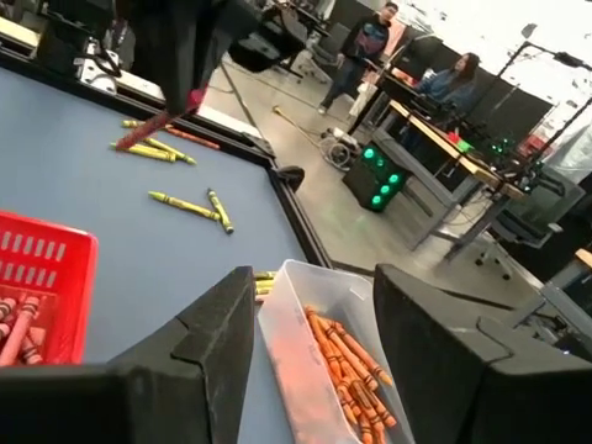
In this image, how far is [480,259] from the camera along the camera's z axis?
4.33m

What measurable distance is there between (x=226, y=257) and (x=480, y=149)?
3599 mm

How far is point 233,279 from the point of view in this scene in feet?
0.31

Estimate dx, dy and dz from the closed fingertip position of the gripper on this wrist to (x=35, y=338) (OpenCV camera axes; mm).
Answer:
(-179, 60, 147)

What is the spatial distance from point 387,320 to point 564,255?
454.6cm

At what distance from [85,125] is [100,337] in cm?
33.8

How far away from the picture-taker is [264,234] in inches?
21.65

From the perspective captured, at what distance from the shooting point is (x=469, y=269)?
3.90 metres

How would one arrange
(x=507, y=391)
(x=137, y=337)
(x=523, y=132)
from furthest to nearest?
(x=523, y=132)
(x=137, y=337)
(x=507, y=391)

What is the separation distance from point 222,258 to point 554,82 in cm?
442.8

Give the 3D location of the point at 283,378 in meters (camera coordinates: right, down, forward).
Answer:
(-0.012, 0.139, 0.355)

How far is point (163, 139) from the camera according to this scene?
0.60 meters

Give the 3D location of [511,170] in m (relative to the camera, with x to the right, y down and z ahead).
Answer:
(1.807, -0.431, 3.456)

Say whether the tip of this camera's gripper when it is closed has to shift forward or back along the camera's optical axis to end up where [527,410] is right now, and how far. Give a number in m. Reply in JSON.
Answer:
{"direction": "back", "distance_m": 0.059}

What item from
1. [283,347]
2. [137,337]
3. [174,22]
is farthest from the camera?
[283,347]

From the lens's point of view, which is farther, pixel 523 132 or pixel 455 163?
pixel 523 132

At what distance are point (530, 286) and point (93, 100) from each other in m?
4.70

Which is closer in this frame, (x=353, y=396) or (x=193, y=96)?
(x=193, y=96)

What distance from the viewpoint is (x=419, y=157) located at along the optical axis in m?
3.75

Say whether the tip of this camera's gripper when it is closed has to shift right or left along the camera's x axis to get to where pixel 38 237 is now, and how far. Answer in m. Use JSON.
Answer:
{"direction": "left", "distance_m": 0.186}

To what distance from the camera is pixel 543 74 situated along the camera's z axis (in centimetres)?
390.4

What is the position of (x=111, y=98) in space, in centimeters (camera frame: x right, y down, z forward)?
(-27.8, -18.7, 58.5)

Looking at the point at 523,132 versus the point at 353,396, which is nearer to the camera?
the point at 353,396

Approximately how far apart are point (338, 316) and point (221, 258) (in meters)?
0.15

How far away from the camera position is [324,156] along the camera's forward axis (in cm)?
414.3

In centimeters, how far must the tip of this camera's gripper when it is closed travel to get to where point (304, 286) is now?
32.0

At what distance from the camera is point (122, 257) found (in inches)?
14.58
